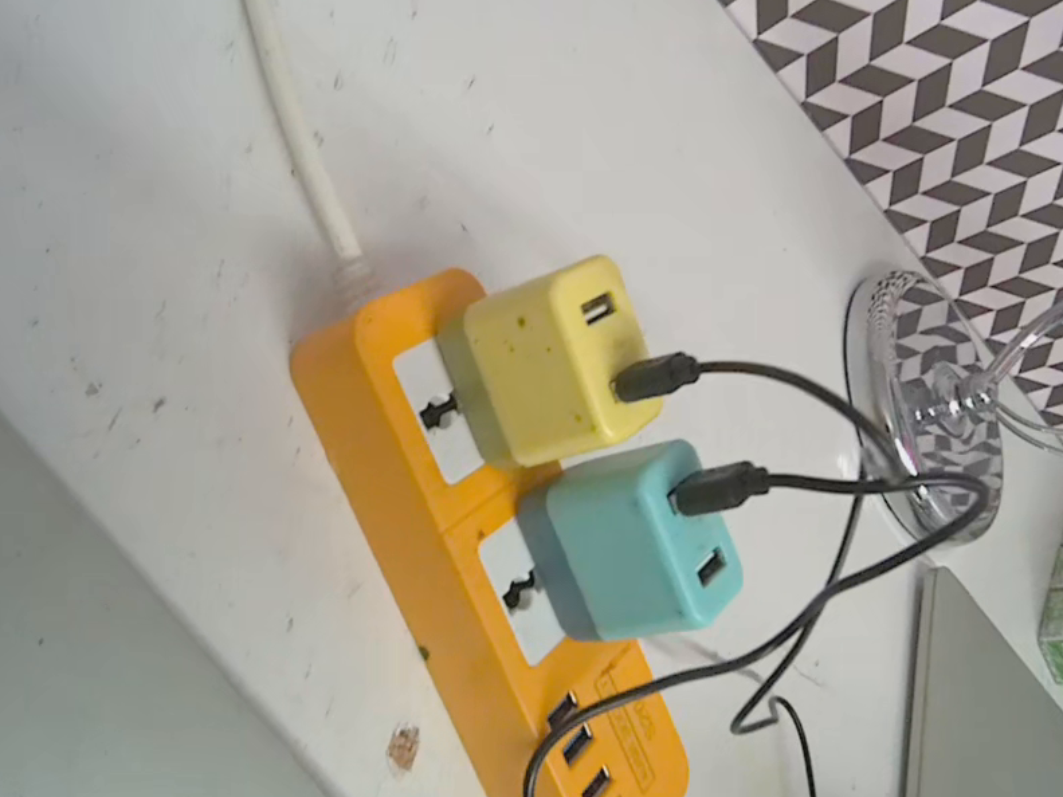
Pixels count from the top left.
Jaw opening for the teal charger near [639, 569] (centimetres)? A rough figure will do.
5 centimetres.
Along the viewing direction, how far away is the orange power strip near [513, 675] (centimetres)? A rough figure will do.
24 centimetres.
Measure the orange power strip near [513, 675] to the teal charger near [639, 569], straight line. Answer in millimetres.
43 millimetres.
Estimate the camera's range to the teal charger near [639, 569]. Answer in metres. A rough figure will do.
0.22 metres.
